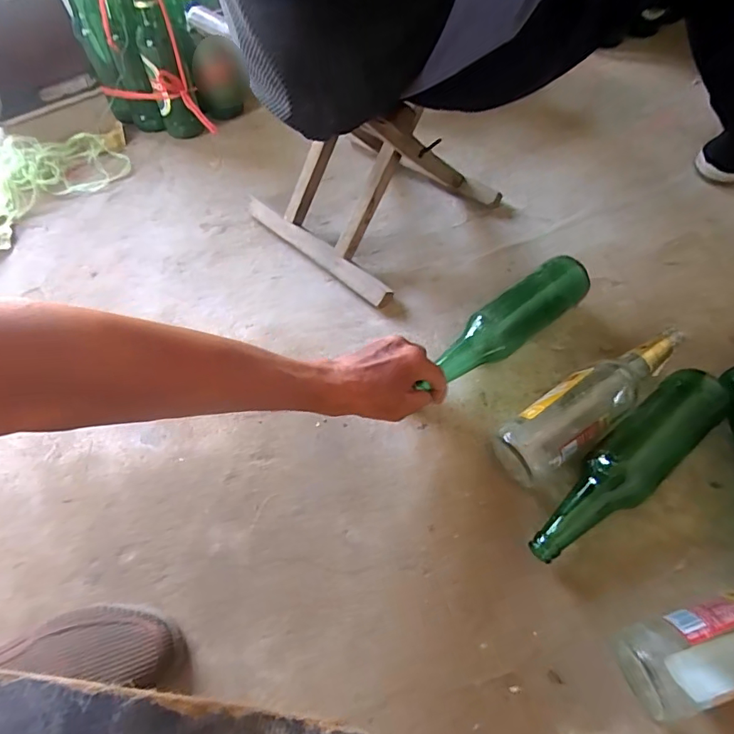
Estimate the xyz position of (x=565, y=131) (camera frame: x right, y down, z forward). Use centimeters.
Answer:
(35.1, -41.6, 85.7)

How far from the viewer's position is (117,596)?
1.636 feet

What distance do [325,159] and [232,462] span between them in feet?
1.424

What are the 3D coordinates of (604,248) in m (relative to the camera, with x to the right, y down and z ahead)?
(0.352, -0.175, 0.714)

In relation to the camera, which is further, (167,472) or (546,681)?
(167,472)

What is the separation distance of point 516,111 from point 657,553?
29.68 inches

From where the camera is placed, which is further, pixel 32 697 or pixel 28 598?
pixel 28 598

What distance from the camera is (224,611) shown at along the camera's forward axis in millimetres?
487

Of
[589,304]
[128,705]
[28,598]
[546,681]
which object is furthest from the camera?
[589,304]

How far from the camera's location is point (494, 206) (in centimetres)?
76.5

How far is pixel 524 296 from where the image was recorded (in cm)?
59.9

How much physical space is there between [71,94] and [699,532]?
1.372 metres

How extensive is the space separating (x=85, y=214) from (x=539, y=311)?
2.578 feet

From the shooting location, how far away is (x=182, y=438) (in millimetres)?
583

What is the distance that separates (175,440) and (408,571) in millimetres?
316

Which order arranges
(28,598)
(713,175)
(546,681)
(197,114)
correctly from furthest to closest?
(197,114) > (713,175) > (28,598) > (546,681)

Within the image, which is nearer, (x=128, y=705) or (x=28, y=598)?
(x=128, y=705)

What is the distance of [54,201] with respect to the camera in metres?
0.871

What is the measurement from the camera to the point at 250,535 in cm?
52.0

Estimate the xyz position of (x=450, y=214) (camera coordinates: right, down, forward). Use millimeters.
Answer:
(134, -245, 776)

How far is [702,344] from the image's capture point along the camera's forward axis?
1.997ft

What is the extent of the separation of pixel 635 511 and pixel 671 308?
29.9 cm

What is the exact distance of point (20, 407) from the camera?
244mm
